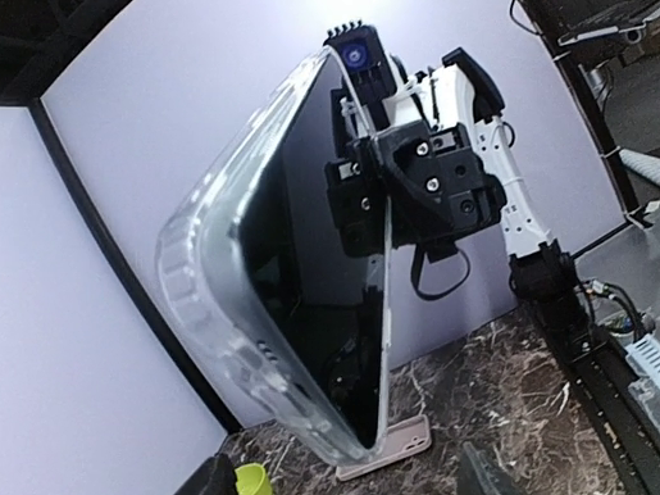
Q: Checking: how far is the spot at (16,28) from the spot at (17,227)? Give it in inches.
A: 98.0 in
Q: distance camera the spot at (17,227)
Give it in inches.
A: 28.7 in
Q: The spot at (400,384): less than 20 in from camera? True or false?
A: false
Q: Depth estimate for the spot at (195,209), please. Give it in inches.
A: 3.0 in
